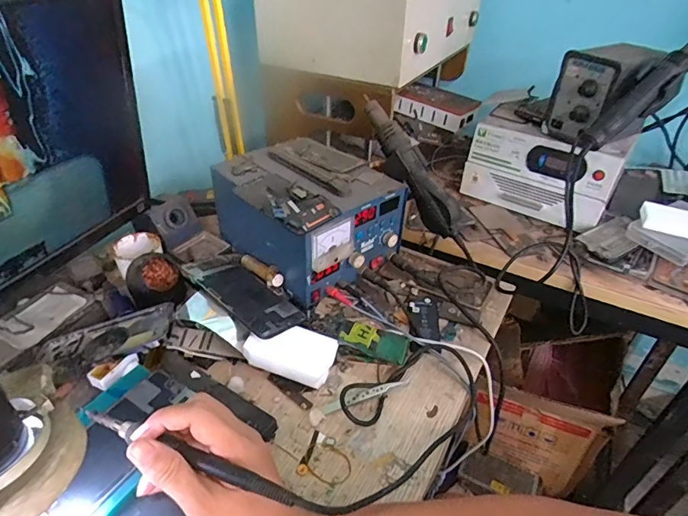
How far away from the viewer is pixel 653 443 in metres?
0.802

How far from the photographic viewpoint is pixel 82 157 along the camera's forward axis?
1.726 feet

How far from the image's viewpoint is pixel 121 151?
577mm

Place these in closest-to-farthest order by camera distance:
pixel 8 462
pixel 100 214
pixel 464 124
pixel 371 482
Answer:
pixel 8 462 < pixel 371 482 < pixel 100 214 < pixel 464 124

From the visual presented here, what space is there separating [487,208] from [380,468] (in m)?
0.548

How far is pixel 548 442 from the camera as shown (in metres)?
0.997

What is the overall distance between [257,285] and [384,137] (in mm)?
277

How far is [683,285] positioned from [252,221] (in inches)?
25.03

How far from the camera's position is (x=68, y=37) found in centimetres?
45.5

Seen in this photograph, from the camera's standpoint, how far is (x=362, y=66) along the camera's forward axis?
28.32 inches

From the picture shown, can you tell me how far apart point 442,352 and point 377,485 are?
17.1 centimetres

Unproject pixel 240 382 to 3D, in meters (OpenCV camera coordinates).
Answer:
(-0.118, 0.141, 0.497)

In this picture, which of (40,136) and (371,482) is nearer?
(371,482)

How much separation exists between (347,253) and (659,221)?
50.9 centimetres

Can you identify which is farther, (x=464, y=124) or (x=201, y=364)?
(x=464, y=124)

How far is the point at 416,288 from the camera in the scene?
0.618 meters

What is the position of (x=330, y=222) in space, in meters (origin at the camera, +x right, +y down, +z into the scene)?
(-0.016, -0.043, 0.525)

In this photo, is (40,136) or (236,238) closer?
(40,136)

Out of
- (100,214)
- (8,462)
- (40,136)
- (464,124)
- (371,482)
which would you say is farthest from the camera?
(464,124)

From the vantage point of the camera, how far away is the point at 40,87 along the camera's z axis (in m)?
0.448

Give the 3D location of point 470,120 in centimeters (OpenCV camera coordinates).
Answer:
(27.0, -29.1, 92.5)

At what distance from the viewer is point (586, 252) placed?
68.4 centimetres

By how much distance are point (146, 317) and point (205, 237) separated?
0.211 m
